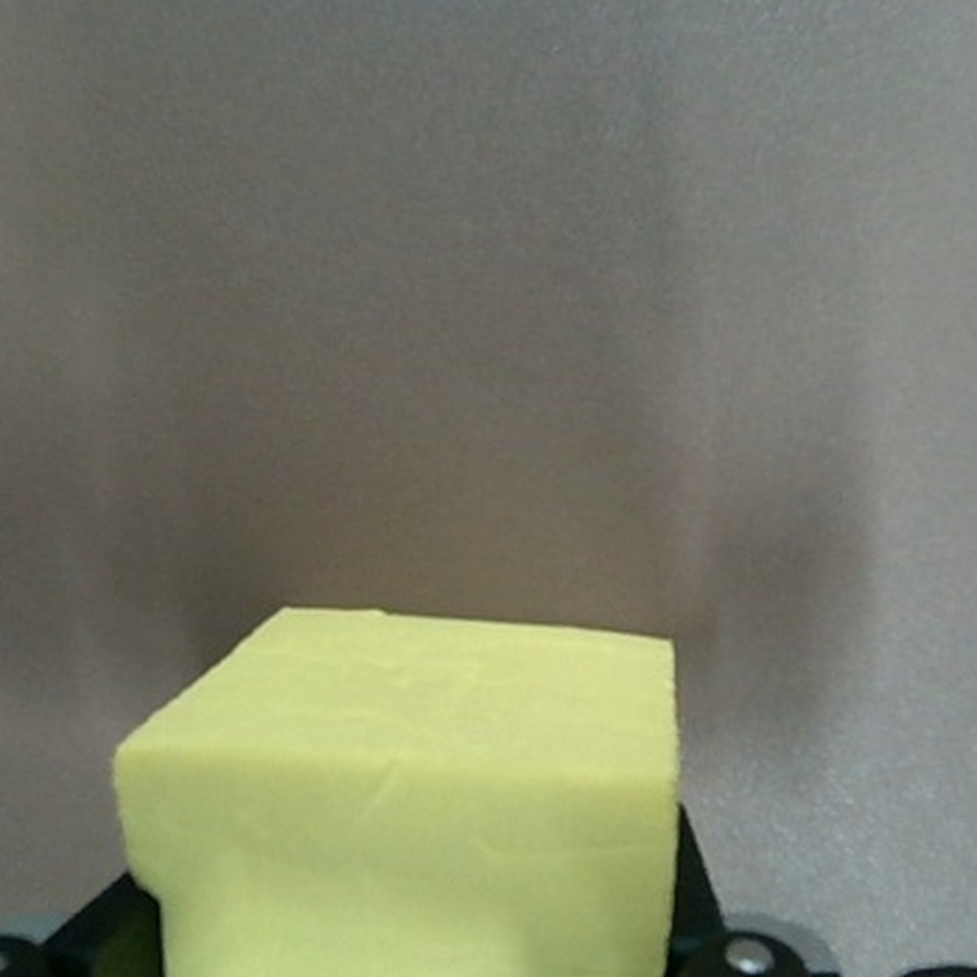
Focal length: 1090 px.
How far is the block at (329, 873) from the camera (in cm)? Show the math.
Physical size ~ 5.8 cm
Edge pixels: (135, 873), (673, 873)
Apparent size = 673 - 135 = 538 px
Depth = focal length * physical size / apparent size = 1090 * 5.8 / 538 = 11.8 cm
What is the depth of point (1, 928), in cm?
18.8
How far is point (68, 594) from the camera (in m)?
0.178
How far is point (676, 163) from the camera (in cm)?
15.8
